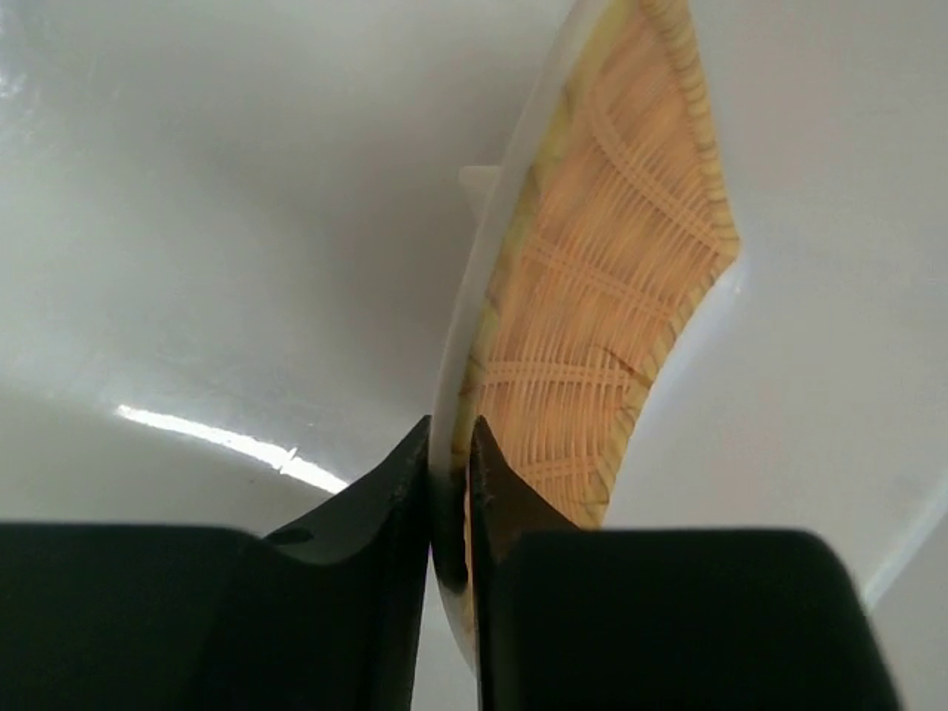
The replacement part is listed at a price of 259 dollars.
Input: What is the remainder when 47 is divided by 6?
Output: The remainder is 5.
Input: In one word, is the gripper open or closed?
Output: Closed
Input: Would you say the spot at x=593, y=296 is left or right of the gripper?
Output: right
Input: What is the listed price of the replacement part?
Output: The replacement part is listed at 259 dollars.
Input: What's the remaining forward stroke to the spot at x=593, y=296?
Output: Approx. 5.4 centimetres.
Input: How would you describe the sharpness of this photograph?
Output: Somewhat soft and slightly blurry.
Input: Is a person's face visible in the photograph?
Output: No, none is visible.
